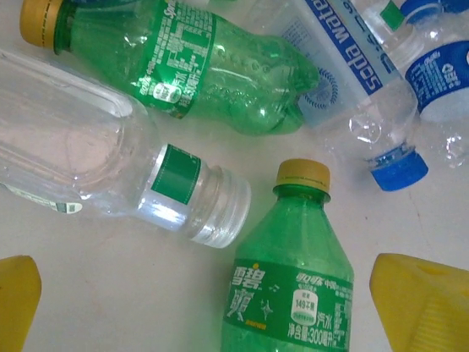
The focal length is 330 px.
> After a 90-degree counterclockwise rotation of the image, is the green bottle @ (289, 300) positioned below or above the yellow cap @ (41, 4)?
Above.
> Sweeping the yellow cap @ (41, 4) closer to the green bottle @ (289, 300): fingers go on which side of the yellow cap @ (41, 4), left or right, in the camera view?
Left.
